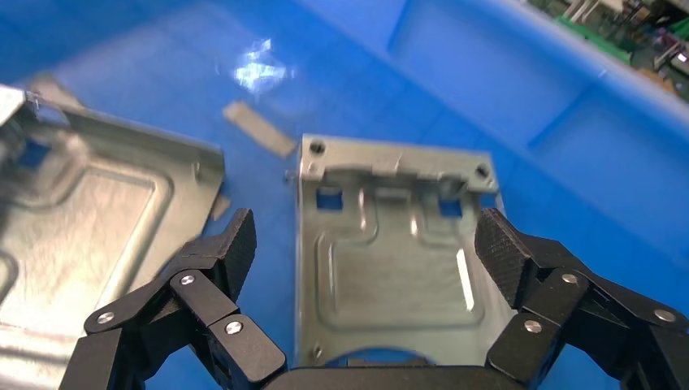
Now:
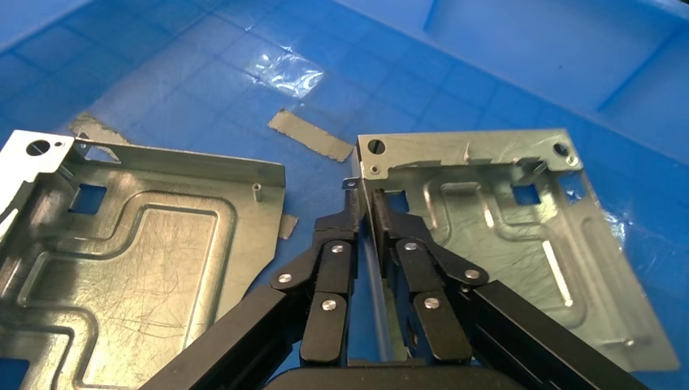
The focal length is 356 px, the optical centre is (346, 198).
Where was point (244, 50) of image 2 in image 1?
[215, 41]
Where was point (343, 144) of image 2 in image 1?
[289, 139]
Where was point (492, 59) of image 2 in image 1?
[443, 85]
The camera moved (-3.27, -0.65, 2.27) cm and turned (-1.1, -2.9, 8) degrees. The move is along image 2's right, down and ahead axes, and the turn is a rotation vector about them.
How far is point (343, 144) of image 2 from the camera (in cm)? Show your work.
Match in image 1: (289, 139)
Lens distortion: small
Corrected for the turn = (289, 139) rotated by (1.1, 2.9, -8) degrees = (299, 140)
Shift in x = 299 − 343 = -44 px
Pixels from centre = 299 − 346 = -47 px
Depth = (focal length × move right − pixels from centre × move ahead) / shift = (356 × (-3.27) − (-47) × 2.27) / (-44) = (-1164.12 − (-106.69)) / (-44) = -1057.43 / (-44) = 24.0 cm
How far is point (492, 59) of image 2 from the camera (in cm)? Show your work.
Match in image 1: (443, 85)
Lens distortion: small
Corrected for the turn = (443, 85) rotated by (1.1, 2.9, -8) degrees = (446, 62)
Shift in x = 446 − 492 = -46 px
Pixels from centre = 446 − 346 = 100 px
Depth = (focal length × move right − pixels from centre × move ahead) / shift = (356 × (-3.27) − 100 × 2.27) / (-46) = (-1164.12 − 227) / (-46) = -1391.12 / (-46) = 30.2 cm
